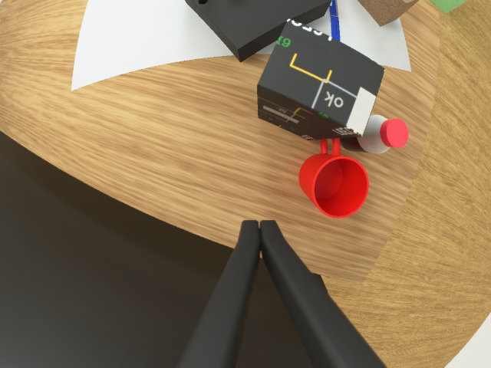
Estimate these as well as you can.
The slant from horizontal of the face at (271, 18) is 0°.
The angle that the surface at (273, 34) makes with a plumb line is 0°.
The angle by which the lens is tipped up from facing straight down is 11°.
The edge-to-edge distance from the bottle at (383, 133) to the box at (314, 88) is 0.033 meters.
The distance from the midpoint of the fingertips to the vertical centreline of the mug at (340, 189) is 0.098 meters.
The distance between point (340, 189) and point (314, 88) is 0.217 meters.
